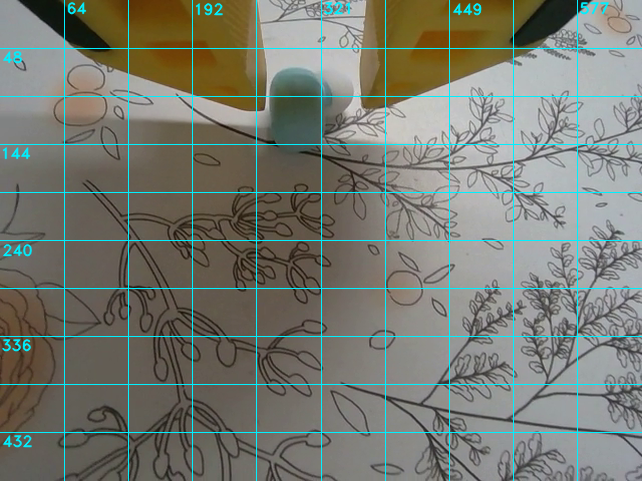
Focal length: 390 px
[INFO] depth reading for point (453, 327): 9 cm
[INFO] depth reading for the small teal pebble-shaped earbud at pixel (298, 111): 10 cm
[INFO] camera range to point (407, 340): 9 cm
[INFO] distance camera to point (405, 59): 7 cm
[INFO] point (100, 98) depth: 10 cm
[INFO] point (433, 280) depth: 10 cm
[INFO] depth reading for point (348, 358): 9 cm
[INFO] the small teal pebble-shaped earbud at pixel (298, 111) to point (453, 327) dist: 6 cm
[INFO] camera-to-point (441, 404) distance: 9 cm
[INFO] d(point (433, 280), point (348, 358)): 3 cm
